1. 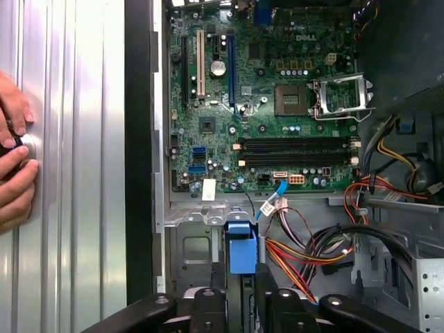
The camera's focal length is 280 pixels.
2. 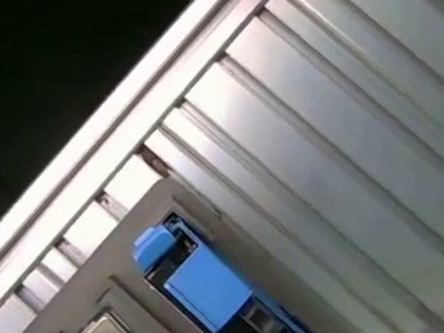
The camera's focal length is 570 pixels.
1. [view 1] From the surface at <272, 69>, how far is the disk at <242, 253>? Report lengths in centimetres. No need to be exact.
approximately 25 cm
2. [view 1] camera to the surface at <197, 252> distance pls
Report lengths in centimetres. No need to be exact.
approximately 37 cm
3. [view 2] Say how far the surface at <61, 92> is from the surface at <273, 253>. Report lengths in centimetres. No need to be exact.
approximately 91 cm
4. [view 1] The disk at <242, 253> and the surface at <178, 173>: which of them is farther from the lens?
the surface at <178, 173>
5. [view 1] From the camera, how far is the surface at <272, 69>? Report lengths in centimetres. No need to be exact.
approximately 36 cm
